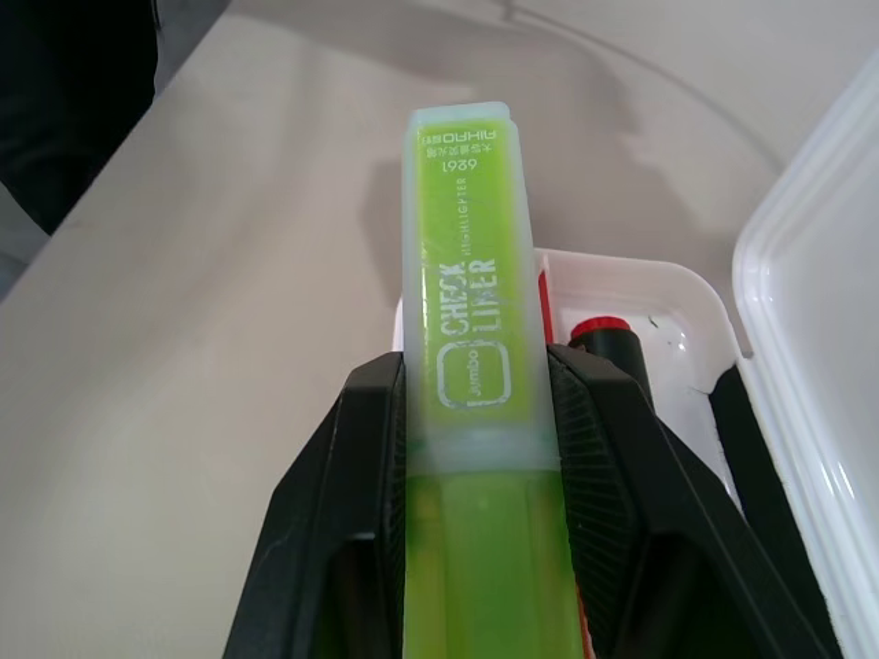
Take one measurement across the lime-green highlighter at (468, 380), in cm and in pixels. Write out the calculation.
Actual size ≈ 2.4 cm
Edges: (407, 380), (550, 380)
Size in pixels = 550 - 407 = 143 px
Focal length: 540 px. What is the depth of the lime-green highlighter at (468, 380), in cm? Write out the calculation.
Distance from the camera = focal length × actual size / size in pixels = 540 × 2.4 / 143 = 9.1 cm
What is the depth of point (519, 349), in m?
0.09
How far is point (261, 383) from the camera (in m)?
0.14
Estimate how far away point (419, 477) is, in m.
0.09
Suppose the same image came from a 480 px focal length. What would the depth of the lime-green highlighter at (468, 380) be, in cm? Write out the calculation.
Distance from the camera = focal length × actual size / size in pixels = 480 × 2.4 / 143 = 8.1 cm
